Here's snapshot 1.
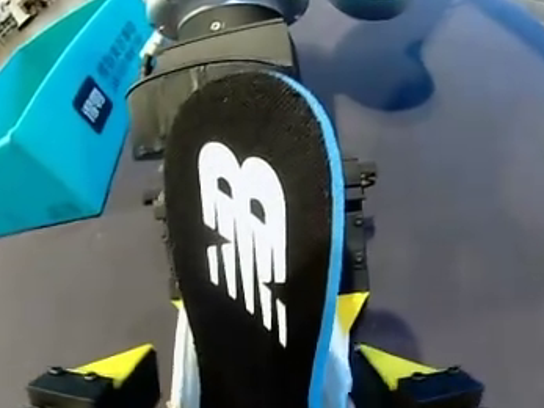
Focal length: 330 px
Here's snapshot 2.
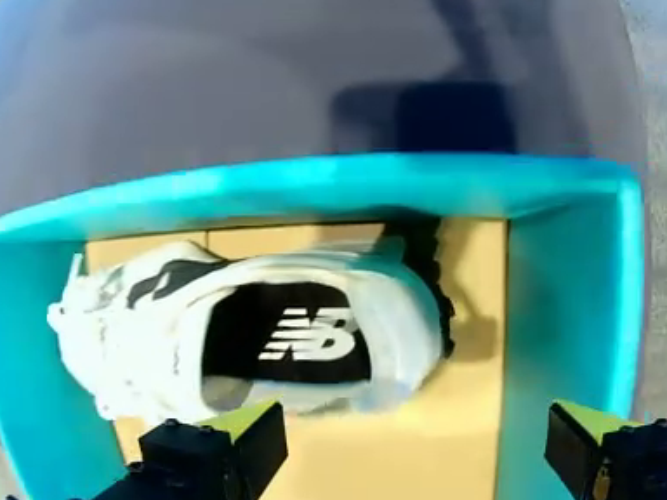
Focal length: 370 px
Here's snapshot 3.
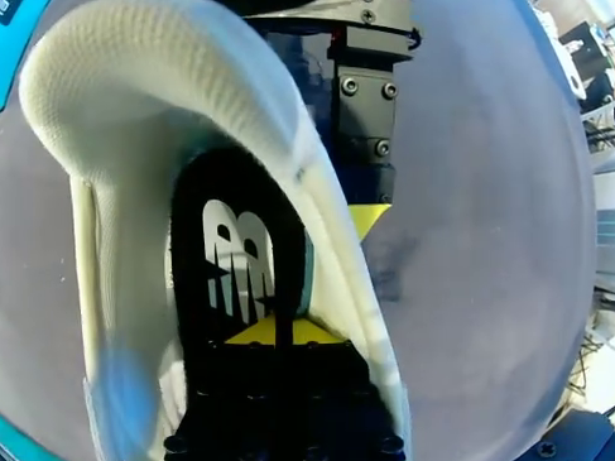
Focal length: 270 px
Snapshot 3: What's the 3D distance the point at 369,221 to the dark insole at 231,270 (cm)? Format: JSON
{"value_cm": 5.5}
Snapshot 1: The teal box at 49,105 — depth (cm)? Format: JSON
{"value_cm": 26.4}
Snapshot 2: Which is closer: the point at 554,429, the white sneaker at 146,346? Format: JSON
{"value": "point at 554,429"}
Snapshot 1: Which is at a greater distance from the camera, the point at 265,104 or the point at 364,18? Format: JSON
{"value": "point at 364,18"}
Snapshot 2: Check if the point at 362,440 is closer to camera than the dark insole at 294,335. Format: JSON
{"value": false}
